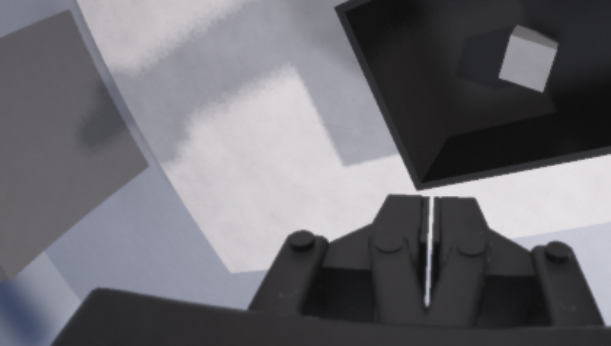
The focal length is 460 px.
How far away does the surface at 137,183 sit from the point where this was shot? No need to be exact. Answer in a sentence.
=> The camera is separated from the surface at 137,183 by 2.23 metres.
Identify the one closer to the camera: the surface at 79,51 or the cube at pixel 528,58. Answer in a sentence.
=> Weighing the surface at 79,51 against the cube at pixel 528,58 for camera distance, the nearer is the cube at pixel 528,58.
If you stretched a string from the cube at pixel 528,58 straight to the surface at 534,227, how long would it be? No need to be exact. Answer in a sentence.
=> distance from the cube at pixel 528,58 to the surface at 534,227 is roughly 0.18 metres
